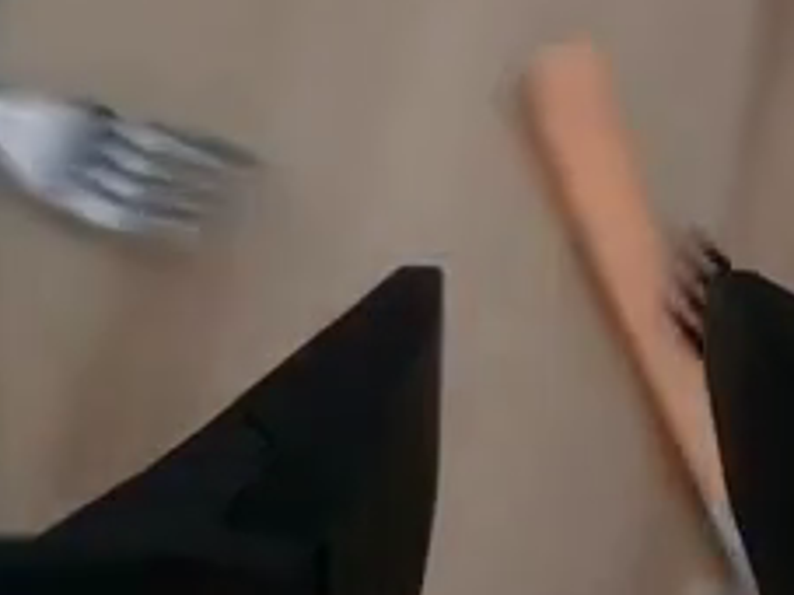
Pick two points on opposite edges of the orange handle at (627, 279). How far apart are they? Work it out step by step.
True size ≈ 11.4 cm
Endpoints: (550, 47), (701, 498)
Size in pixels = √((701 − 550)² + (498 − 47)²) = 476 px
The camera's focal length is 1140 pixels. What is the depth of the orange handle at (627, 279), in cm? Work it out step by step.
Depth = focal length × true size ÷ size in pixels = 1140 × 11.4 ÷ 476 = 27.3 cm
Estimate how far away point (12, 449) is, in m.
0.22
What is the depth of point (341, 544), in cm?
6.3
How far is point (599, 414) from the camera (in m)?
0.27
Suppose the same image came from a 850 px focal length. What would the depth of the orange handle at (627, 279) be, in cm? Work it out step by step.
Depth = focal length × true size ÷ size in pixels = 850 × 11.4 ÷ 476 = 20.4 cm
